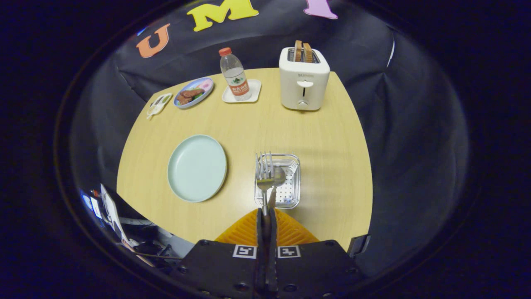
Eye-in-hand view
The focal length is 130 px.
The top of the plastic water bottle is 20.9 centimeters above the table.
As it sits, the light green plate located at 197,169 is 1.5 centimeters tall.
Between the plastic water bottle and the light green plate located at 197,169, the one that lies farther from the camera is the light green plate.
